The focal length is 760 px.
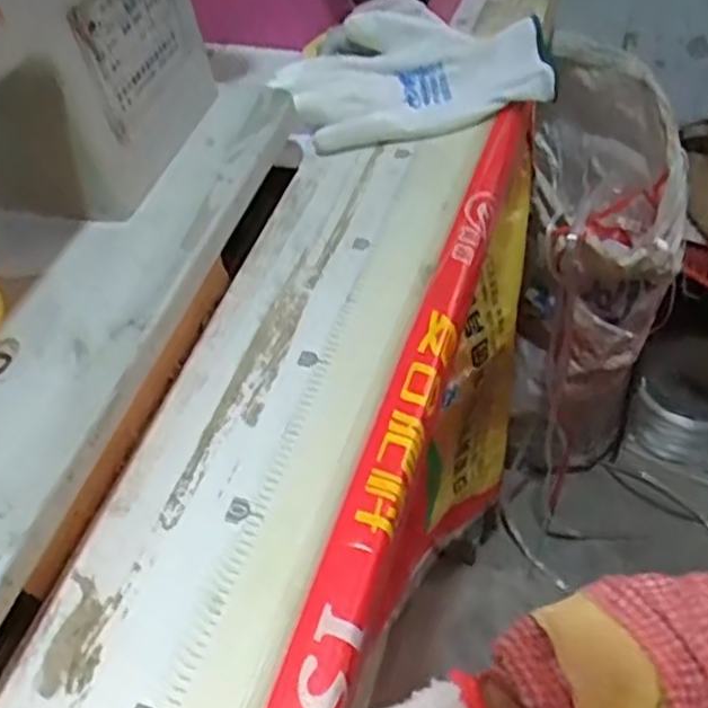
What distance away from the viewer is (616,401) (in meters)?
1.011

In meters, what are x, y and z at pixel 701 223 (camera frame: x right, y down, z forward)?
(0.424, -0.159, 0.932)

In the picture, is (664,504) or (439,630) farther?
(664,504)

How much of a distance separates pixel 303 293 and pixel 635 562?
2.942ft

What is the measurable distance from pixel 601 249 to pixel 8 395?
0.565m

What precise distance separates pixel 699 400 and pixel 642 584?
113.5 cm

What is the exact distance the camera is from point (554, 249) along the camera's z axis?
2.520ft

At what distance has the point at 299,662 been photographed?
32.6cm

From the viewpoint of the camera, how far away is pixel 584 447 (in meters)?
1.217

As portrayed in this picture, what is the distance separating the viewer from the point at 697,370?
127.2cm

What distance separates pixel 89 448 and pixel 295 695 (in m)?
0.143

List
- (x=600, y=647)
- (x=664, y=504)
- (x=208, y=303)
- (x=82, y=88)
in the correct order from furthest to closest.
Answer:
(x=664, y=504) > (x=208, y=303) > (x=82, y=88) > (x=600, y=647)

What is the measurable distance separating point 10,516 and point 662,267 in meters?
0.611

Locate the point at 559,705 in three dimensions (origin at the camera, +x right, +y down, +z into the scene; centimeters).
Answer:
(6.4, 10.9, 23.9)

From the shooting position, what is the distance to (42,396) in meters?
0.369

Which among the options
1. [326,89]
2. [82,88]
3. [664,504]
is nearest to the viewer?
[82,88]

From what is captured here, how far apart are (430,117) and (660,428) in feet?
2.678

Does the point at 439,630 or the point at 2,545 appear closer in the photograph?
the point at 2,545

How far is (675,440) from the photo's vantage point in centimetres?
121.4

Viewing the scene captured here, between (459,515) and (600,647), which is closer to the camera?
(600,647)

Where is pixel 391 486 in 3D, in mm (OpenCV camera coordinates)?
(19, 66, 380)

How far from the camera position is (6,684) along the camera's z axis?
1.091 feet

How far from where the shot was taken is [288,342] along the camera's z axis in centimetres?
45.3
